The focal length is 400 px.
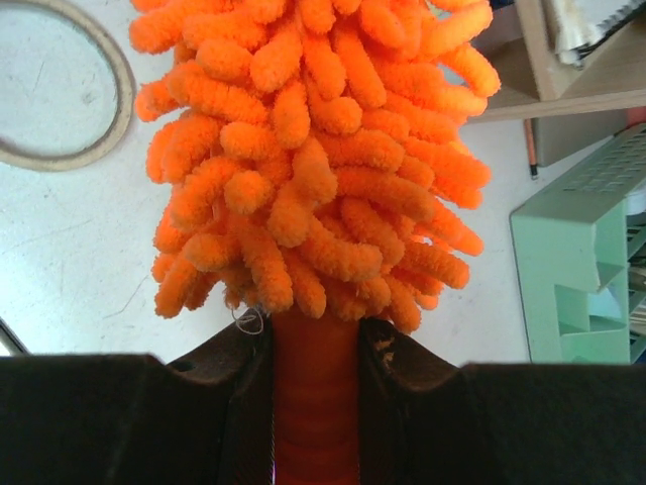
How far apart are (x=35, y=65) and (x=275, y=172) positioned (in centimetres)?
21.0

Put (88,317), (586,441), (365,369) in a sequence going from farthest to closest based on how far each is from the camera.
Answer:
(88,317) > (365,369) > (586,441)

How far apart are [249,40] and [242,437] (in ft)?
0.258

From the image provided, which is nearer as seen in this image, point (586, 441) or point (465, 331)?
point (586, 441)

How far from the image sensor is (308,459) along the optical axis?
0.105m

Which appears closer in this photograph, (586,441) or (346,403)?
(586,441)

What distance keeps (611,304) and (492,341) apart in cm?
14.3

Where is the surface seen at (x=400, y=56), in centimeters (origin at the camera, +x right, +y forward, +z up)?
(1.8, 9.3, 4.4)

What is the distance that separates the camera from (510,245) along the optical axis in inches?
18.80

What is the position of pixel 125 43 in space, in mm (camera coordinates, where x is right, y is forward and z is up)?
(-118, 237, 122)

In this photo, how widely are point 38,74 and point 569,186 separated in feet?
1.727

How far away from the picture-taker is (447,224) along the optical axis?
0.104 m

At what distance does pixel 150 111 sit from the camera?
93 mm

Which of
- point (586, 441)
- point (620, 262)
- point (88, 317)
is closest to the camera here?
point (586, 441)

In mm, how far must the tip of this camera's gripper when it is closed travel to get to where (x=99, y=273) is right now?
172

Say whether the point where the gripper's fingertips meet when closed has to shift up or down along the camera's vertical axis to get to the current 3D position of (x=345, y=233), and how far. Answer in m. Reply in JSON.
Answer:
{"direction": "up", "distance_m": 0.021}

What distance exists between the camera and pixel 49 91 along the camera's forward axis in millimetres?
222

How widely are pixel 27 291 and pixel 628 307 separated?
1.996 ft

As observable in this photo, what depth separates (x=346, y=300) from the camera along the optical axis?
10.0 cm

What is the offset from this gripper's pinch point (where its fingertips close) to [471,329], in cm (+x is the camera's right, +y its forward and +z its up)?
(17.7, 31.7, -8.0)

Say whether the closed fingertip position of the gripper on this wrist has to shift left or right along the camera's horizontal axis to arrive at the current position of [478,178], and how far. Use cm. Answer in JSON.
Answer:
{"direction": "right", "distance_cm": 4.2}

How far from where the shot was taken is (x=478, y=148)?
0.419m

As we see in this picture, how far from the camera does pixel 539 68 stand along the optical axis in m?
0.261

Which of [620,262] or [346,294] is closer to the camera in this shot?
[346,294]

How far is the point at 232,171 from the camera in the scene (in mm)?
90

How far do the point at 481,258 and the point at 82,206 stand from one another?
1.283ft

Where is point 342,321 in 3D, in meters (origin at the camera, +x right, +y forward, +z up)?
(0.005, 0.104, -0.019)
